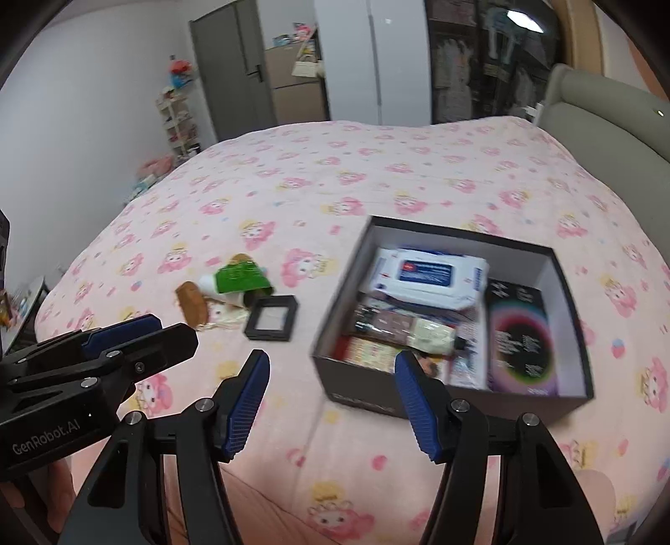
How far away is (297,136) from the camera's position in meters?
1.070

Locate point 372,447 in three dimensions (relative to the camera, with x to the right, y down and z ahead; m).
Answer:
(0.046, 0.186, 0.255)

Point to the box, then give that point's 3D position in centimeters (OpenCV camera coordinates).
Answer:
(427, 302), at (11.9, 2.0, 30.6)

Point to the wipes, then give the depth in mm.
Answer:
(431, 273), 331 mm

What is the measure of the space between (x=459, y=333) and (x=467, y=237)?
0.141 metres

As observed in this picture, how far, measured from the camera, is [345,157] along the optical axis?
80.1cm

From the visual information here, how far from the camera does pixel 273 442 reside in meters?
0.270

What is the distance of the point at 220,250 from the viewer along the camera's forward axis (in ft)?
1.684

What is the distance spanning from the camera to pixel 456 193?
0.579 metres

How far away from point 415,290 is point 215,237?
453 millimetres

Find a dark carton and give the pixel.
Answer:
(521, 340)

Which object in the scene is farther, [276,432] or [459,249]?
[459,249]

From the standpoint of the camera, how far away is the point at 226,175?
81.1 cm

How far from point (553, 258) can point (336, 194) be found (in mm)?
498

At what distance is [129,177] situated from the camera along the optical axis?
1.646 m

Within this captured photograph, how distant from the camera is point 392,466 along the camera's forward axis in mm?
236

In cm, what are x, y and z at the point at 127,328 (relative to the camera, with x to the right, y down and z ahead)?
(-12.4, 2.6, 11.9)

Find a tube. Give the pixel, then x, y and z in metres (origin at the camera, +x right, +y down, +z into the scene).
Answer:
[406, 327], at (0.086, 0.047, 0.285)

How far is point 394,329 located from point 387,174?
0.543 m

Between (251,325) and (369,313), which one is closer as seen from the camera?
(369,313)

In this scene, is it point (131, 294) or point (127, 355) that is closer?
point (127, 355)
